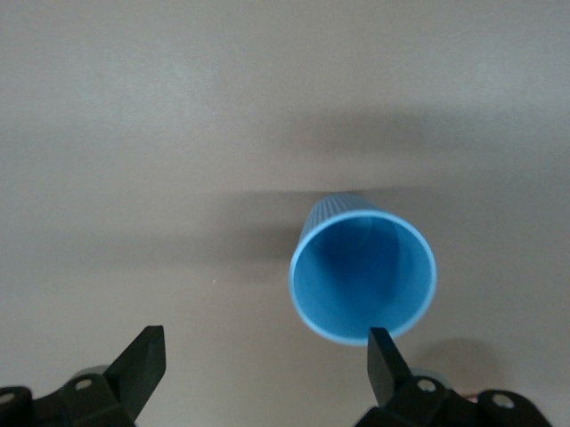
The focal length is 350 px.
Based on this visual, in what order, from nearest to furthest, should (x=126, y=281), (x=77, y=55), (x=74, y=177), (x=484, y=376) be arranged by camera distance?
(x=77, y=55)
(x=74, y=177)
(x=126, y=281)
(x=484, y=376)

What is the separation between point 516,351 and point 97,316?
16.01 inches

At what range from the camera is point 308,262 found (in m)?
0.265

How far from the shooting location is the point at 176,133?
27.6 cm

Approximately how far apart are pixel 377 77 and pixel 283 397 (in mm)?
313

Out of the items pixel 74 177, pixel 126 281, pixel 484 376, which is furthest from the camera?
pixel 484 376

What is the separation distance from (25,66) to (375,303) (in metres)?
0.315

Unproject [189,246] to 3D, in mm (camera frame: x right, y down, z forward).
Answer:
(-87, 26, 303)

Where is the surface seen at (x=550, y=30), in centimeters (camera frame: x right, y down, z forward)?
(19.6, -13.9, 25.6)

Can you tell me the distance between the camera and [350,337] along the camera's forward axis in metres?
0.217

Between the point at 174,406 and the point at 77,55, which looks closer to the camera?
the point at 77,55

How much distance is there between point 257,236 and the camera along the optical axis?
301mm

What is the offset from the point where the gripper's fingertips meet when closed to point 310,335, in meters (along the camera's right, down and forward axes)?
(0.032, 0.052, 0.167)

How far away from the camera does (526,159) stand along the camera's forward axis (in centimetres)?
28.3

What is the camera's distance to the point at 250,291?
31.6 cm

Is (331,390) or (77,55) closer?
(77,55)

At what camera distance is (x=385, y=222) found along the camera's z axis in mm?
278

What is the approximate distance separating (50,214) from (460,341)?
393mm

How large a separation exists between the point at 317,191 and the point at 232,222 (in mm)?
77

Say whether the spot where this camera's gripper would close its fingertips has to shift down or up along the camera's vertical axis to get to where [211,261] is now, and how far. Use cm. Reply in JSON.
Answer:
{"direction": "up", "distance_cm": 2.2}

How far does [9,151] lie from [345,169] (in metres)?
0.274

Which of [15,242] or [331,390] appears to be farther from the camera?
[331,390]

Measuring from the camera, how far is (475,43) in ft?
0.845

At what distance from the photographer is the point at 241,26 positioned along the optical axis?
25.3 centimetres

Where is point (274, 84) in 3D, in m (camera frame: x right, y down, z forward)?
(-0.010, -0.102, 0.265)

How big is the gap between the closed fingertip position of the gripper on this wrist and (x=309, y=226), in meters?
0.087

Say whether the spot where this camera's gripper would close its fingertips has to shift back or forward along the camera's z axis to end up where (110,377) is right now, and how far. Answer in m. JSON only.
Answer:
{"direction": "back", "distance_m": 0.049}
